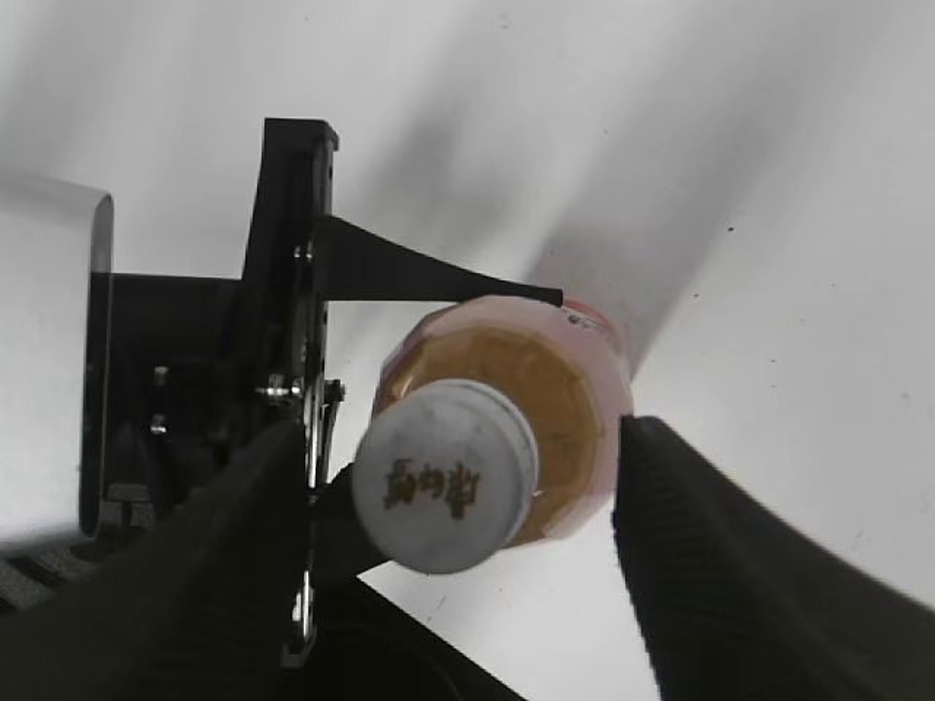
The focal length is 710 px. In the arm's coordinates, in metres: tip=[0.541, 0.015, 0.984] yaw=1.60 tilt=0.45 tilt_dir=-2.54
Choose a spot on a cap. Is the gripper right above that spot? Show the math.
Cap: at (446, 495)
Spot straight below the gripper: (464, 473)
Error right in the picture ≈ -0.002 m
Error up in the picture ≈ -0.002 m
Picture right, in the arm's axes = (cos(yaw), sin(yaw)) = (cos(1.60), sin(1.60)) = (-0.029, 1.000)
Picture up, in the arm's axes = (-sin(yaw), cos(yaw)) = (-1.000, -0.029)
Move = error right × picture right + error up × picture up = -0.002 × (-0.029, 1.000) + (-0.002) × (-1.000, -0.029) = (0.002, -0.002) m
Goal = tip + move = (0.541, 0.015) + (0.002, -0.002) = (0.543, 0.013) m
Length of the move = √(0.002² + (-0.002)²) = 0.003 m
Lined up (within 0.02 m)? 0.003 < 0.02, so yes
